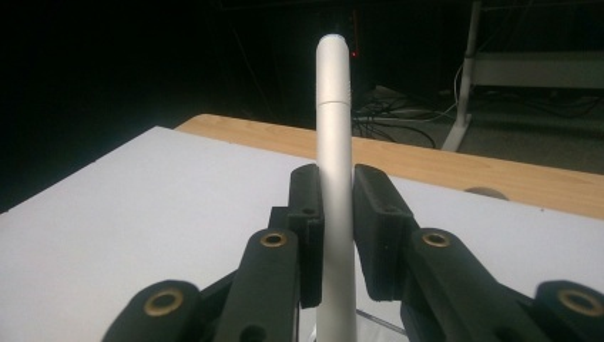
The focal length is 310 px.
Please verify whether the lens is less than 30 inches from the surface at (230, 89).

No.

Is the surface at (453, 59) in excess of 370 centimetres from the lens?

No.

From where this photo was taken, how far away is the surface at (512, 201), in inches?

12.5 inches or so.

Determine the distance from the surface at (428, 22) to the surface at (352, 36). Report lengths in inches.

Estimated: 19.5 inches.

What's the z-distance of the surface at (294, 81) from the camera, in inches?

About 60.1 inches from the camera.

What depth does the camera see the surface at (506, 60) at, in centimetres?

Maybe 136.3 centimetres.

